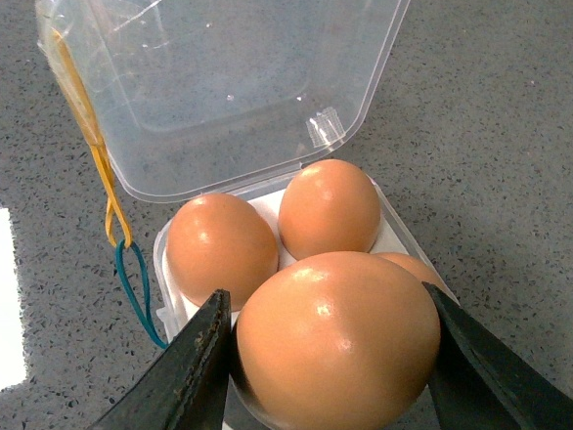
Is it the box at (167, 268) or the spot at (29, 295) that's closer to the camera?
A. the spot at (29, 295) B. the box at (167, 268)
B.

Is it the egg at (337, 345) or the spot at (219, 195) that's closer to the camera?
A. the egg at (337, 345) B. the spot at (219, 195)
A.

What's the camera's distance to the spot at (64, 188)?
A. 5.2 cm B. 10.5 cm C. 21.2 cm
C.

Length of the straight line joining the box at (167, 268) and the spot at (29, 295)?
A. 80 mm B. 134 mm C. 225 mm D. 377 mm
A.

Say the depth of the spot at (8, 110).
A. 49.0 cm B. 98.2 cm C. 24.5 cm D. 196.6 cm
C.

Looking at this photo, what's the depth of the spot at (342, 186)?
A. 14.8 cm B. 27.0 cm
A.

